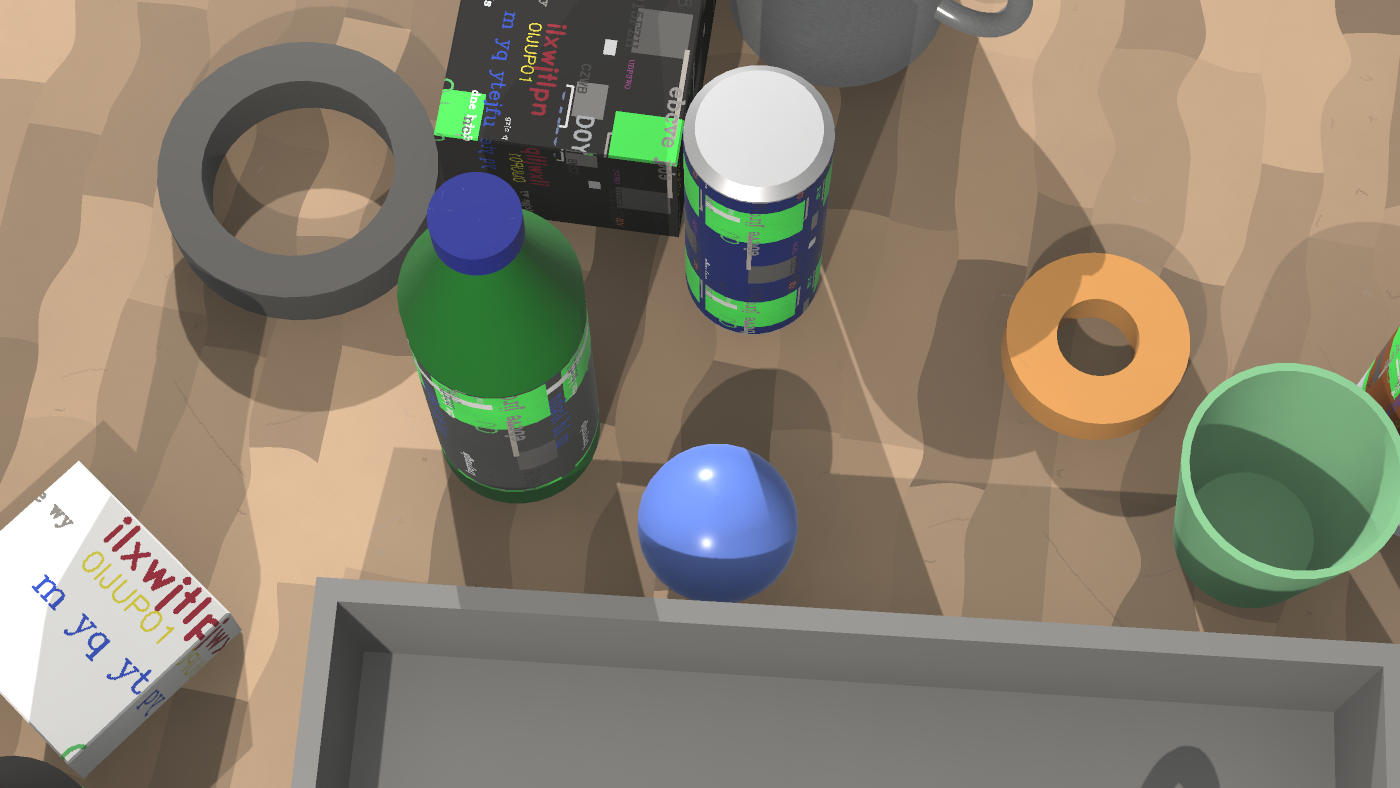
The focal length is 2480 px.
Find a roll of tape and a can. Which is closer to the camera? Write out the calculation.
Roll of tape: pixel (1110, 301), depth ~ 96.4 cm
Can: pixel (756, 197), depth ~ 85.6 cm
Comparison: 85.6 < 96.4
Closer: can
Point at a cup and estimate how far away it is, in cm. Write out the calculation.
Pixel: (1284, 484)
Endpoints: (1286, 363), (1286, 599)
Apparent size = 599 - 363 = 236 px
Physical size ~ 8.5 cm
Distance = focal length * physical size / apparent size = 2480 * 8.5 / 236 = 89.3 cm
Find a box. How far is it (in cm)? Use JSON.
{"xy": [96, 620], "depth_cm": 91.4}
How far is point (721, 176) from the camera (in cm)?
85.6
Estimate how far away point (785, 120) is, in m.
0.863
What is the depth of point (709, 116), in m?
0.864
